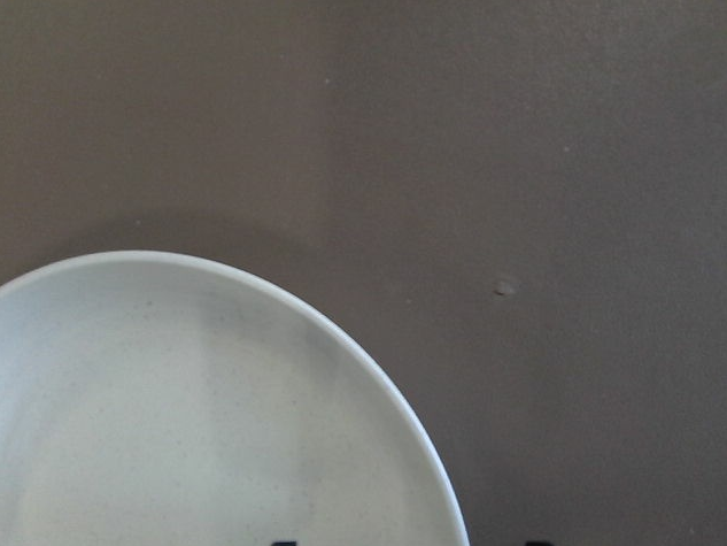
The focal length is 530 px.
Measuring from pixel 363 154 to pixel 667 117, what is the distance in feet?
0.29

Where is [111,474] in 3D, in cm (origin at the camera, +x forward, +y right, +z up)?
(18.7, -8.9, -7.1)

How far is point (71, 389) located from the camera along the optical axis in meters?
0.19

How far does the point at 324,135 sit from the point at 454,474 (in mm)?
115

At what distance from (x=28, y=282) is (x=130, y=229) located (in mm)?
36

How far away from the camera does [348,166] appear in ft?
0.56

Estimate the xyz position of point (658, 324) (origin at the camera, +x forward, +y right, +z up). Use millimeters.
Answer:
(154, 86, -15)

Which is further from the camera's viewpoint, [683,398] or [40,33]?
[40,33]

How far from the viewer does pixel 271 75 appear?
17.5cm

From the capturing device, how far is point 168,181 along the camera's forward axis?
0.18 meters

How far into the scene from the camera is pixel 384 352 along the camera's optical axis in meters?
0.17

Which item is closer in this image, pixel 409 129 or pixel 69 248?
pixel 409 129

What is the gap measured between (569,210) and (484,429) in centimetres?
7.1

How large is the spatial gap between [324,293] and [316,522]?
7.4 cm

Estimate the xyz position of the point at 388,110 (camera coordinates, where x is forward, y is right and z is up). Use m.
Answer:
(0.168, 0.008, 0.051)

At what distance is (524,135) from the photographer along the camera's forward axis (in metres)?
0.16

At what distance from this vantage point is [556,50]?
0.518 feet

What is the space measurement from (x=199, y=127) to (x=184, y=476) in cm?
11.9

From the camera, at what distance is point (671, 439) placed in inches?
6.05

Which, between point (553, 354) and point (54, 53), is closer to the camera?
point (553, 354)

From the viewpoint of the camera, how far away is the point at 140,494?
0.607ft
